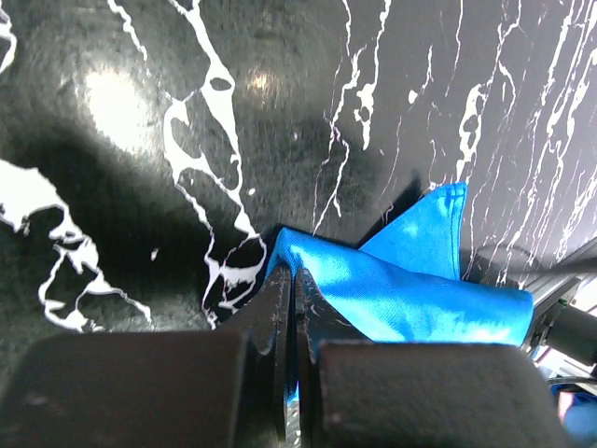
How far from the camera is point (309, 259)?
14.8 cm

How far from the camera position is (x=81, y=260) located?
0.103 meters

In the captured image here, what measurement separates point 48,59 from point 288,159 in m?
0.077

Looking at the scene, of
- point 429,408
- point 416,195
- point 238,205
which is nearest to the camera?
point 429,408

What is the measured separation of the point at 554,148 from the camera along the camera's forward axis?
30.7 cm

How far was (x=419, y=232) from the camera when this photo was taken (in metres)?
0.204

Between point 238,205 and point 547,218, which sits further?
point 547,218

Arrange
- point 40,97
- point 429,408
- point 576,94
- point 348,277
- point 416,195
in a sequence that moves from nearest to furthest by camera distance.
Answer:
1. point 429,408
2. point 40,97
3. point 348,277
4. point 416,195
5. point 576,94

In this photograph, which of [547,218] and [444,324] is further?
[547,218]

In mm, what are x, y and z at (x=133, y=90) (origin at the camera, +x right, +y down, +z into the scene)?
(-44, -37, 96)

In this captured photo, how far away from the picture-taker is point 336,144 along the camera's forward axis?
149 millimetres

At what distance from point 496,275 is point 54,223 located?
33.9cm

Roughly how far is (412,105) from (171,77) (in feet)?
0.373

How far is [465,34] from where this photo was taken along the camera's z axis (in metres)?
0.177

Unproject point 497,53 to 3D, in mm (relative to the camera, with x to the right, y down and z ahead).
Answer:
(110, -97, 200)

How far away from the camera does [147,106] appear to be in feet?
0.328

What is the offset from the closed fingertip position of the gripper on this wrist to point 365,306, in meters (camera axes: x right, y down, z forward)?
(0.032, 0.017, 0.016)

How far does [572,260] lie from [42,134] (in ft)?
1.995

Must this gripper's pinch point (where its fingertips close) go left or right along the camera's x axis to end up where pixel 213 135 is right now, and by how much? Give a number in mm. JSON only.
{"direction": "left", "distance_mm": 25}

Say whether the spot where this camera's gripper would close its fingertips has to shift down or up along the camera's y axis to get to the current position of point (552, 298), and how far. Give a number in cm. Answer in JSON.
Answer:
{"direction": "down", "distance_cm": 7.5}

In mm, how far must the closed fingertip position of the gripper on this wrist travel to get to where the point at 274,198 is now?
33

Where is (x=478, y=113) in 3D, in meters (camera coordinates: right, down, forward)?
(0.104, -0.066, 0.210)

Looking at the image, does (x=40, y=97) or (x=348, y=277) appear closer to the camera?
(x=40, y=97)

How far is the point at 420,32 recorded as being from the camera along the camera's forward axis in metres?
0.157

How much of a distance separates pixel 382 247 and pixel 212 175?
10.4 cm

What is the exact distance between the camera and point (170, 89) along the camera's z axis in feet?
0.335

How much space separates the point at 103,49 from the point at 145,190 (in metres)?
0.038
